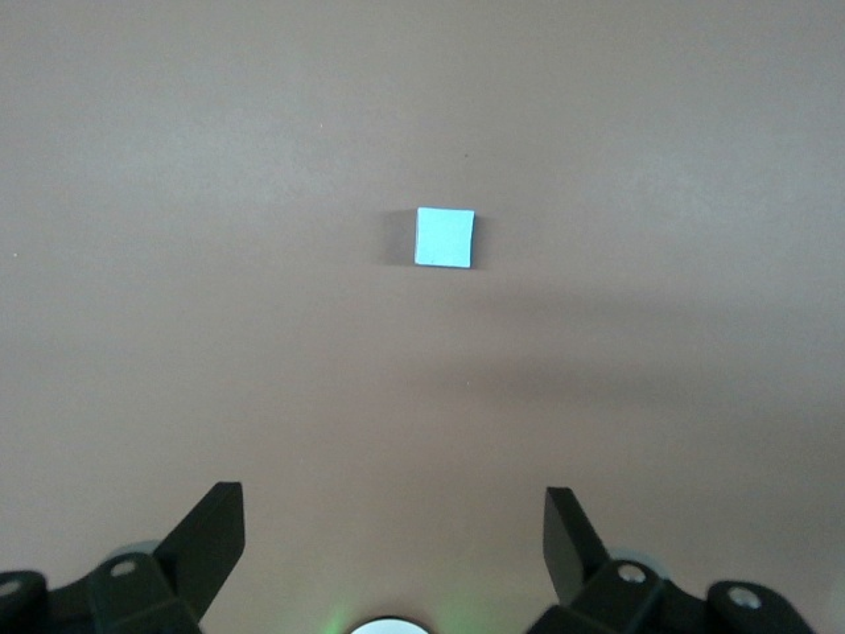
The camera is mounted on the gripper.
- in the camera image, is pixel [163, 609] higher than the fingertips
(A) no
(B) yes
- A
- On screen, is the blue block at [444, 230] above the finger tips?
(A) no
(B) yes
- B
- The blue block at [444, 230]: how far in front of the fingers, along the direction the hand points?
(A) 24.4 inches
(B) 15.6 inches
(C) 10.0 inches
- B
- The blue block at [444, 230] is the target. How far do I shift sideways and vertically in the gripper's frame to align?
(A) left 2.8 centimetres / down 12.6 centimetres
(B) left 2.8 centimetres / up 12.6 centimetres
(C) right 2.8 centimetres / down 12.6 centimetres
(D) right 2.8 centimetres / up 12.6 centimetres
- D
